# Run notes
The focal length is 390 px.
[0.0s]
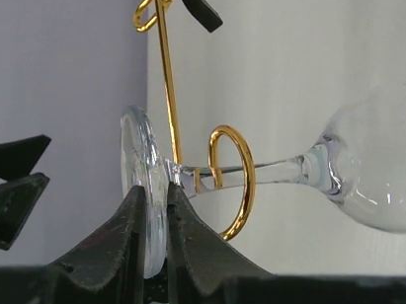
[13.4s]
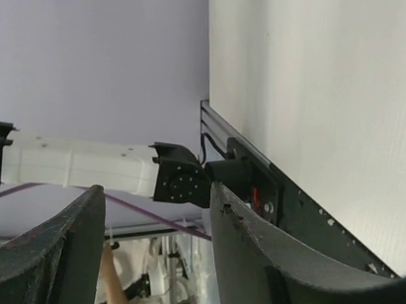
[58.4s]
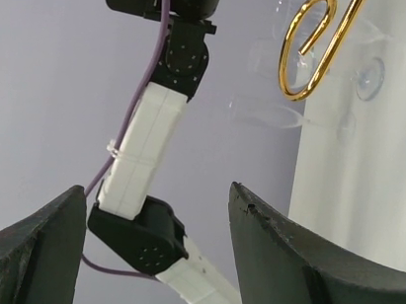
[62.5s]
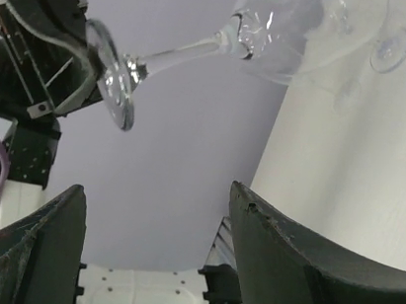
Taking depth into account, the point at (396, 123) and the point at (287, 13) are 38.4 centimeters apart.
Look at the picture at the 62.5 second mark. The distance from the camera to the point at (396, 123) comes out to 55.7 centimeters.
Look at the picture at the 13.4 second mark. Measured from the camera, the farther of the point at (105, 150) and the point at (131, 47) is the point at (131, 47).
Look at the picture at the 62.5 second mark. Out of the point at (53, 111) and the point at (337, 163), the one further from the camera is the point at (337, 163).
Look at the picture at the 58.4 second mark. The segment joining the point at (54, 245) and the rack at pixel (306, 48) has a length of 15.6 centimeters.
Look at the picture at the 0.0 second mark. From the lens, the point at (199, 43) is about 65.5 centimeters away.
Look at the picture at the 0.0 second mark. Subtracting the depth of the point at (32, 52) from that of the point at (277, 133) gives -25.6 centimeters.
